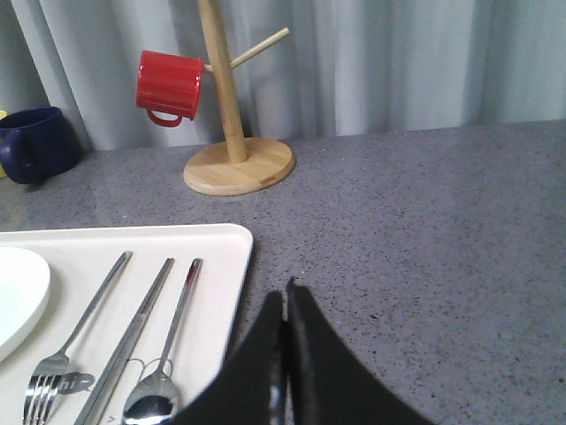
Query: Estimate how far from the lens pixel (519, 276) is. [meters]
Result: 0.365 m
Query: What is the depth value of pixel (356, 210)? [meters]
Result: 0.474 m
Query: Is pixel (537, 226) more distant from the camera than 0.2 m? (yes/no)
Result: Yes
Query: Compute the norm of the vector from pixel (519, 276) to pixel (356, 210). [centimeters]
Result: 16.7 cm
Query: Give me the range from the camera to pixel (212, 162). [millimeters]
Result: 585 mm
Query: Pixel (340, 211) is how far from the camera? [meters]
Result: 0.476 m
